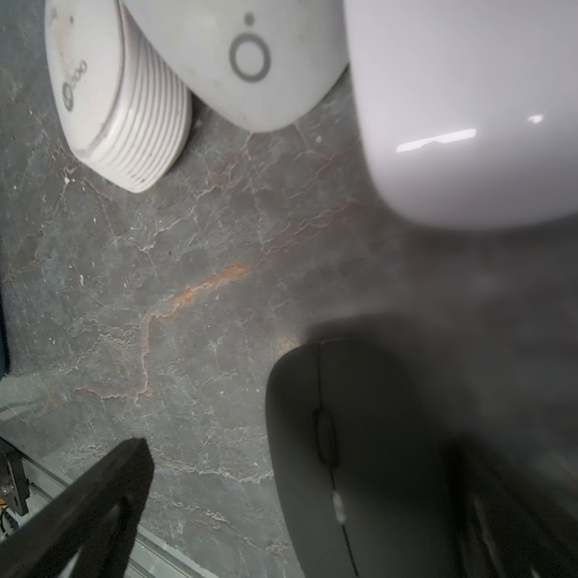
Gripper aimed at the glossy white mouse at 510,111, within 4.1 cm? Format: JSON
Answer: {"answer": false}
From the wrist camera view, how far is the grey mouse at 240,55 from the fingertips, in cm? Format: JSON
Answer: {"answer_cm": 11}
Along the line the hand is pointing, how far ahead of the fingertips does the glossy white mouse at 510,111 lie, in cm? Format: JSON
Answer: {"answer_cm": 1}
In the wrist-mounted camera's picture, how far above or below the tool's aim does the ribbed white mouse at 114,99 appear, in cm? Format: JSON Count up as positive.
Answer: {"up_cm": 9}
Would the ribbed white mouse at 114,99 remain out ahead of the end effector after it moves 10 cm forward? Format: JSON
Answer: {"answer": false}
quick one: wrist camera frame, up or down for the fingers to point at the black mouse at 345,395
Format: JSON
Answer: {"answer": "up"}
